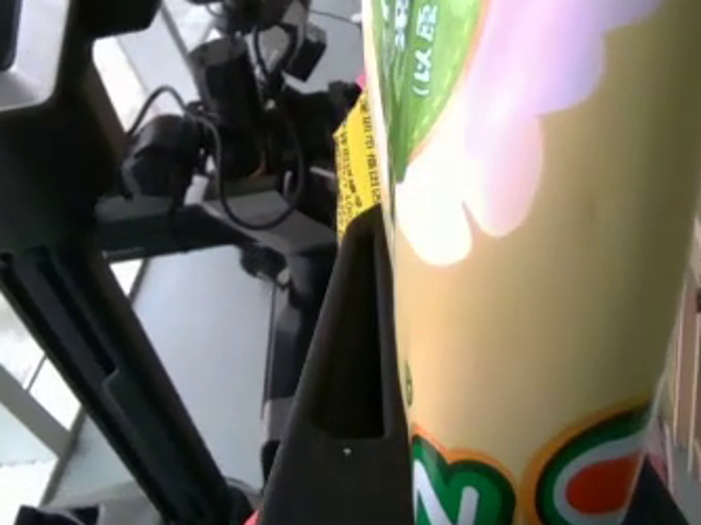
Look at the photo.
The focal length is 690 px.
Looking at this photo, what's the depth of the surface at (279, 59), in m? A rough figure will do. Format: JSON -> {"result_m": 0.63}
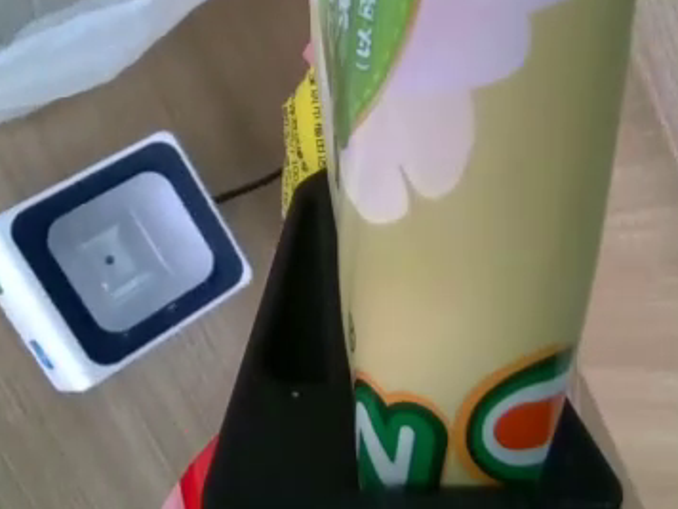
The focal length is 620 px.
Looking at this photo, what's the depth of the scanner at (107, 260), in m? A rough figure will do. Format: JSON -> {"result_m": 0.32}
